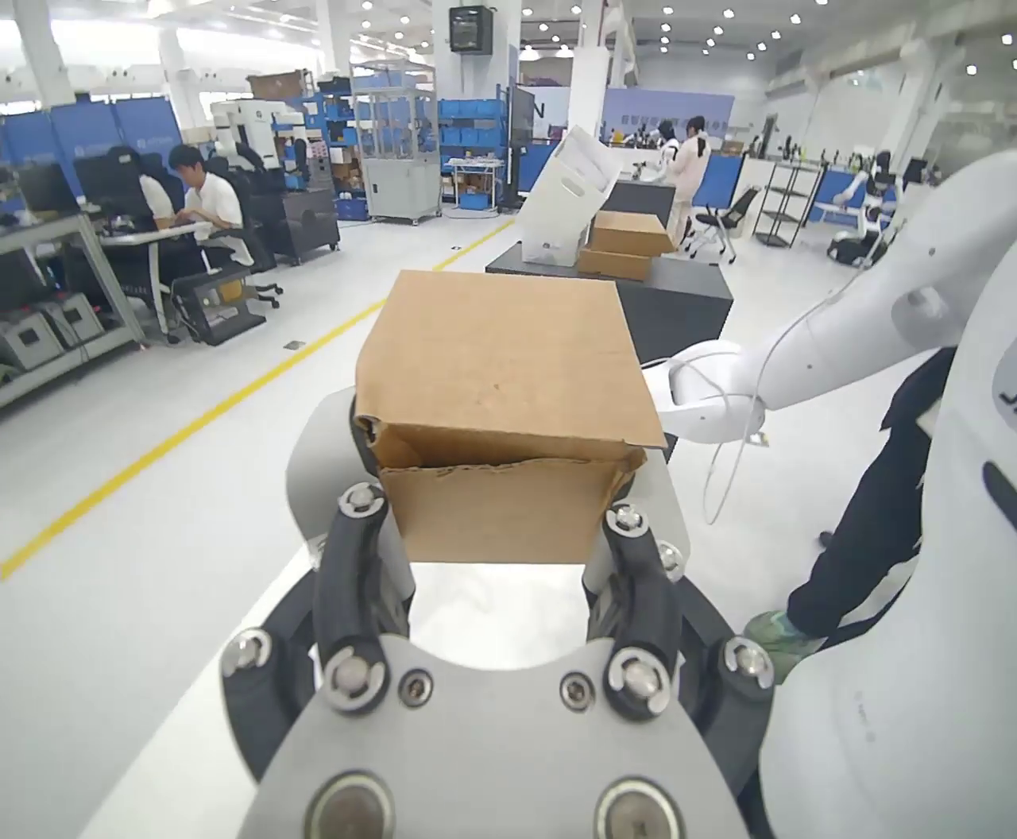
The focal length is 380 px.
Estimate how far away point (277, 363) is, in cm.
248.6
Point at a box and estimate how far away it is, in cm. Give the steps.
Position in the image: (506, 409)
Opposite edges: (356, 414), (658, 421)
Apparent span = √((658 - 356)² + (421 - 414)²) = 302 px
True span ≈ 7.9 cm
Depth = focal length · true span / apparent span = 380 · 7.9 / 302 = 9.9 cm
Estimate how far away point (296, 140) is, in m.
3.940
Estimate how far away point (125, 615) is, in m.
1.169
